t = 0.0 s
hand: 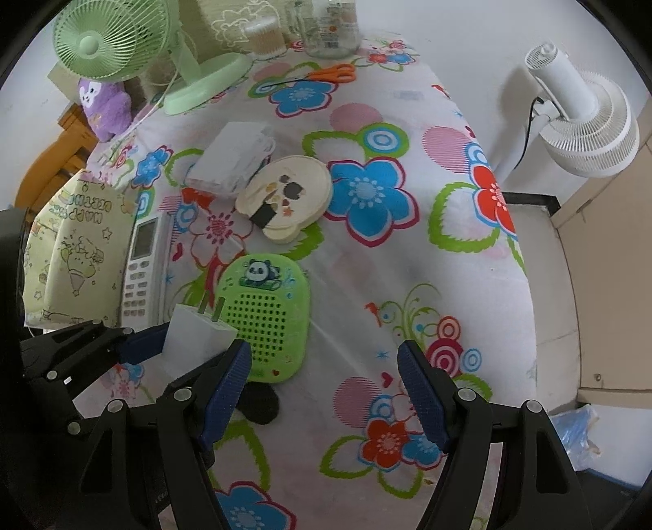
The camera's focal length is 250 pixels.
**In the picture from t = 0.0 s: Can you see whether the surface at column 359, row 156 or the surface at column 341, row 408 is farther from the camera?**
The farther one is the surface at column 359, row 156.

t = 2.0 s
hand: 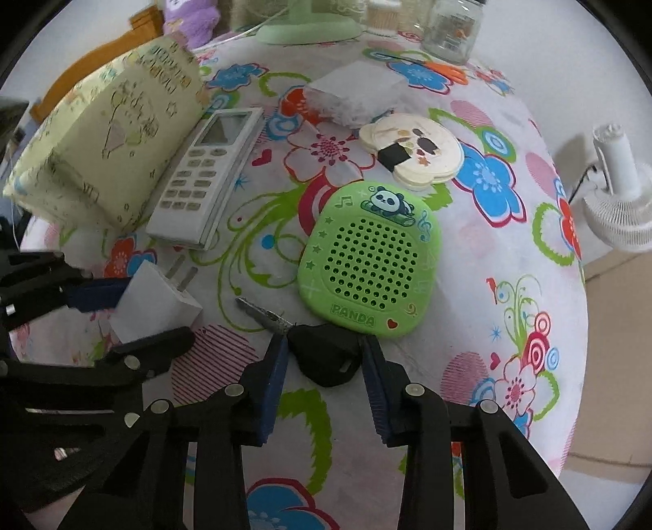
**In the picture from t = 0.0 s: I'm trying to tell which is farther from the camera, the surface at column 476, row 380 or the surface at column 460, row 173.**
The surface at column 460, row 173 is deeper.

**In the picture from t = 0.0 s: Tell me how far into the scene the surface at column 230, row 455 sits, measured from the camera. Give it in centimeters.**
Its depth is about 15.1 centimetres.

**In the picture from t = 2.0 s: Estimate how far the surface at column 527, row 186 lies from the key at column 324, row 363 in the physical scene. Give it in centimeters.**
Just about 22.7 centimetres.

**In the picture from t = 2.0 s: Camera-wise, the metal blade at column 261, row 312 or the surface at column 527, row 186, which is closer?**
The metal blade at column 261, row 312 is closer to the camera.

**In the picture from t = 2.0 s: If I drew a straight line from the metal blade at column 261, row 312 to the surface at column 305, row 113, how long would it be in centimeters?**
Roughly 16.7 centimetres.

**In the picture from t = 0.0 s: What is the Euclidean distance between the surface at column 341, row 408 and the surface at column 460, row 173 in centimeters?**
That's roughly 21.0 centimetres.

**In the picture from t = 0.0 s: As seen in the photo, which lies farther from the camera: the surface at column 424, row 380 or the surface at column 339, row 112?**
The surface at column 339, row 112 sits farther back.

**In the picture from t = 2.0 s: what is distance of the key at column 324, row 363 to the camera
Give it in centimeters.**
11.9 centimetres, roughly.

